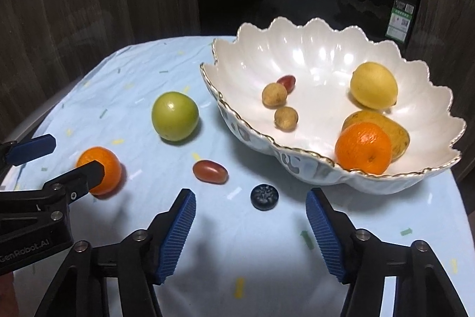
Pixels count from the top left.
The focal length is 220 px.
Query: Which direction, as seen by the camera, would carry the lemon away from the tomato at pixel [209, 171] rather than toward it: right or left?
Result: right
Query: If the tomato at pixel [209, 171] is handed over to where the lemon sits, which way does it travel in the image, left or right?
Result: right
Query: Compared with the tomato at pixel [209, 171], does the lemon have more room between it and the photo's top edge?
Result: no
